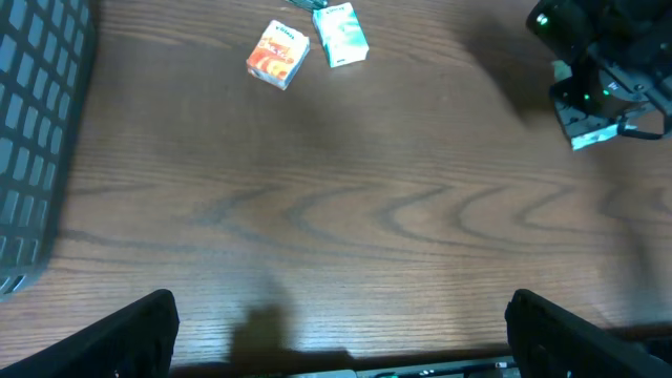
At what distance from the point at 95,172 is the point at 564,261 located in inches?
23.56

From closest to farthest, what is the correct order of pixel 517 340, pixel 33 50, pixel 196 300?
pixel 517 340, pixel 33 50, pixel 196 300

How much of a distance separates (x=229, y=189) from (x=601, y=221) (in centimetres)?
51.6

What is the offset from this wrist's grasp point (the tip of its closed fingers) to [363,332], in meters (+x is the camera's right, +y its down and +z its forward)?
(0.031, 0.132, 0.300)

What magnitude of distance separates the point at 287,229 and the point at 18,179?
9.78 inches

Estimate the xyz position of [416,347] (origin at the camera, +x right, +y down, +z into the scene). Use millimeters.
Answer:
(93, 187, 403)

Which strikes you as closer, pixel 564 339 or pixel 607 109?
pixel 564 339

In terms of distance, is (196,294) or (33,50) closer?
(33,50)

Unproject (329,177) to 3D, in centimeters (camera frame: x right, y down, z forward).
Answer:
(-1.1, -1.5, 42.5)

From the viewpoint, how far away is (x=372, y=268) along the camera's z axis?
41.2 centimetres

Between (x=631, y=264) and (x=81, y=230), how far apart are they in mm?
707

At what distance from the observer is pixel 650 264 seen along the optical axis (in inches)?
19.17

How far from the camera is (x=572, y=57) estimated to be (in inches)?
12.00

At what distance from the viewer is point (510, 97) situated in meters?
0.501

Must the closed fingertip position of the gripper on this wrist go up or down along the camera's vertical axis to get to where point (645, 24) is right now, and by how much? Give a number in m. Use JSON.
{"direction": "up", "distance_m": 0.160}

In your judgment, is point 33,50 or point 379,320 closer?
point 33,50

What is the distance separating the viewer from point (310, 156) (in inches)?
16.77

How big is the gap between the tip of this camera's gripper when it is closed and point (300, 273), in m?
0.310

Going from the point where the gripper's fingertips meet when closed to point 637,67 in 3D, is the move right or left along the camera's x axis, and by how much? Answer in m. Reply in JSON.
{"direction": "right", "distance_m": 0.241}

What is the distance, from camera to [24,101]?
285mm

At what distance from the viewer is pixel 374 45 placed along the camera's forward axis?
476 mm

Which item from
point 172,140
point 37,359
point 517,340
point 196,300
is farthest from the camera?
point 172,140

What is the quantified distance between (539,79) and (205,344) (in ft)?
1.911

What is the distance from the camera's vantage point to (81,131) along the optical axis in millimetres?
382

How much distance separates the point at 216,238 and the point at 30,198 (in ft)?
0.558

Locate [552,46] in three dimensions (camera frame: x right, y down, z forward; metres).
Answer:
(0.199, -0.133, 0.312)

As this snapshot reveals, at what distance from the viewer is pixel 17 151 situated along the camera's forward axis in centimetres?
28.3
